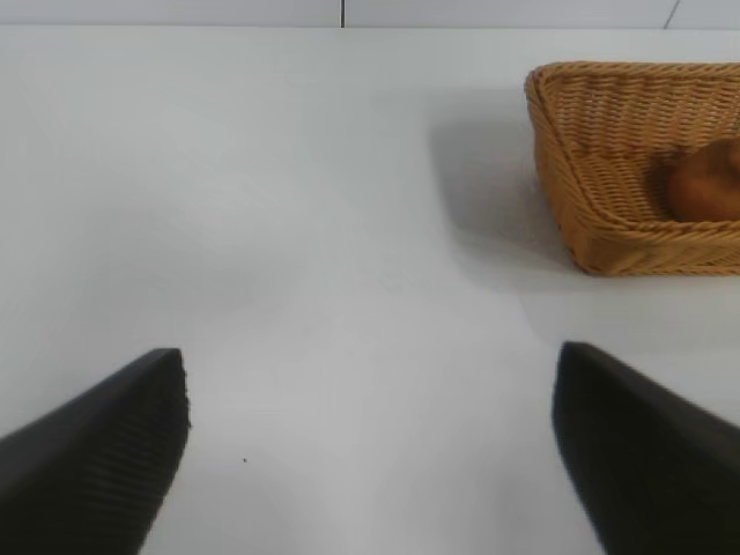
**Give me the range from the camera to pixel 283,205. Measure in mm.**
487 mm.

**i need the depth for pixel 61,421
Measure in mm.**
88 mm.

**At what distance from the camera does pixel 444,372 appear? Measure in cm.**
39.0 cm.

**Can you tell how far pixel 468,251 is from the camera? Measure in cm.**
46.5 cm.

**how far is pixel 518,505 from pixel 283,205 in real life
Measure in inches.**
11.2 in.

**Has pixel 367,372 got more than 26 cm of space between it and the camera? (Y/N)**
Y.

